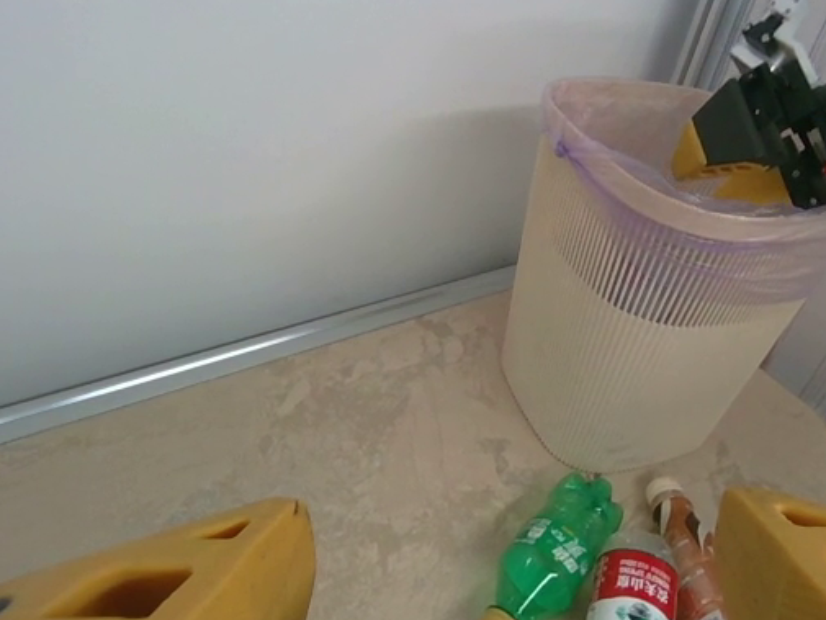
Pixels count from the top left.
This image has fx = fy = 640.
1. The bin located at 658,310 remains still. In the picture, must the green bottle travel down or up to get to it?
Up.
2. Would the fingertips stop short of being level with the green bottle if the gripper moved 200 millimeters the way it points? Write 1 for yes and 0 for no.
1
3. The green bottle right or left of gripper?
Right.
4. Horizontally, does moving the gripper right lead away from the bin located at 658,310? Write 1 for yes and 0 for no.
0
